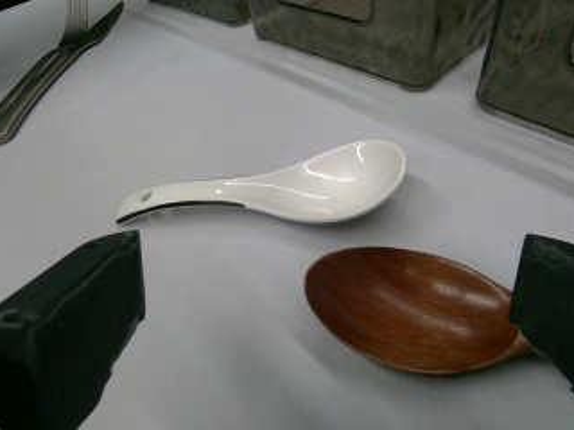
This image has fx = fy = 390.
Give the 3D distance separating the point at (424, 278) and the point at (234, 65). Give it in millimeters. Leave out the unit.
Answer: 208
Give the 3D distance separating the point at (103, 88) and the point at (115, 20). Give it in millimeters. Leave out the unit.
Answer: 132
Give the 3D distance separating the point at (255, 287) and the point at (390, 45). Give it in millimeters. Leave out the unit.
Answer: 149
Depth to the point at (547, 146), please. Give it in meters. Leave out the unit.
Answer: 0.173
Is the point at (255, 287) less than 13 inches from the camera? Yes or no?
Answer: yes
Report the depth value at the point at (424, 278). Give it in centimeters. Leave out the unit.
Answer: 12.8
